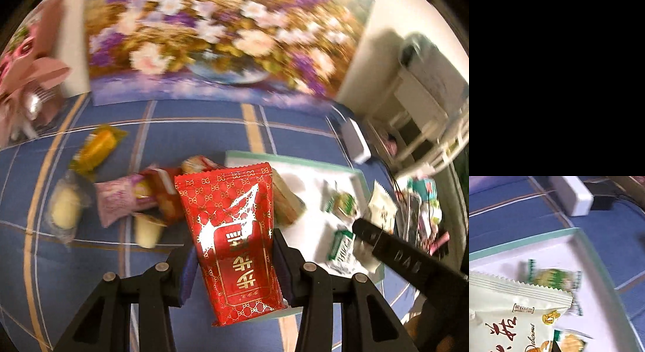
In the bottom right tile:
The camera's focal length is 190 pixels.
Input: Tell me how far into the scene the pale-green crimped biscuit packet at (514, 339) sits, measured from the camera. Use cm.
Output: 9.8 centimeters
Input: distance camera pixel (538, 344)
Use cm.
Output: 10.0 centimeters
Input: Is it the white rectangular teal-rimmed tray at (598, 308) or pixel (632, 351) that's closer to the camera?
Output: pixel (632, 351)
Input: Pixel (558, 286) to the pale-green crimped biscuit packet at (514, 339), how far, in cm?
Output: 14.3 centimeters
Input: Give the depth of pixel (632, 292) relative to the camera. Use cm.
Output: 28.0 centimeters
